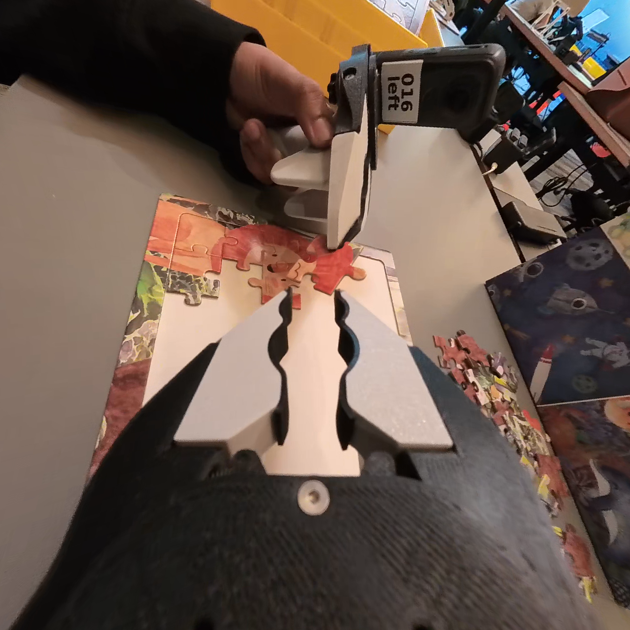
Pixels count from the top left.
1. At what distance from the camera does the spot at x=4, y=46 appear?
Its depth is about 18.4 cm.
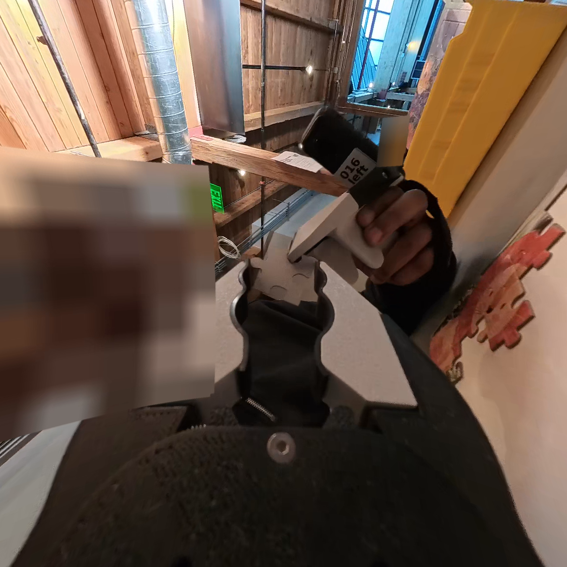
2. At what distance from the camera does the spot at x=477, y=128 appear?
Its depth is about 32.3 cm.
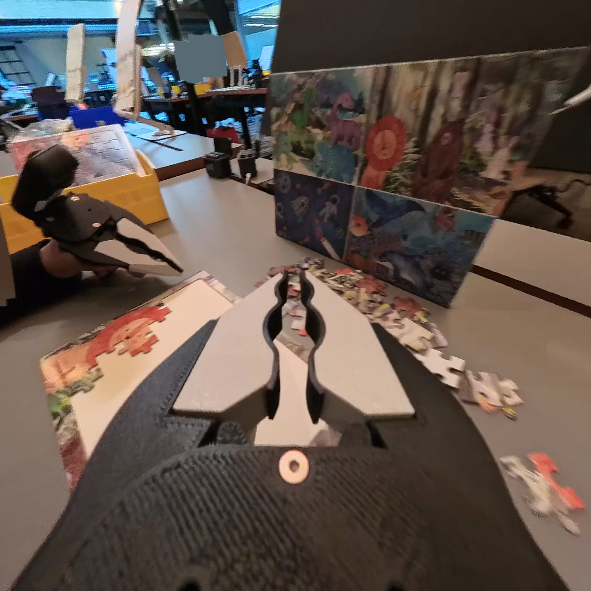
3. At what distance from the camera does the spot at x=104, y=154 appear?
Its depth is about 57.0 cm.
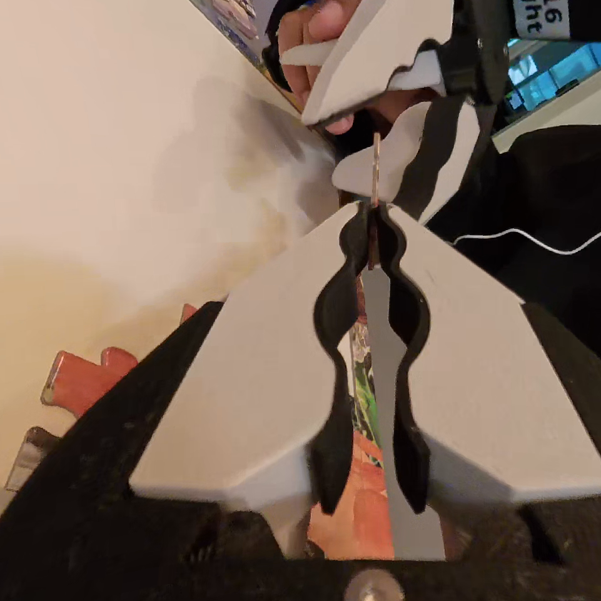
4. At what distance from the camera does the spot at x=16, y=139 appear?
Its depth is about 16.1 cm.
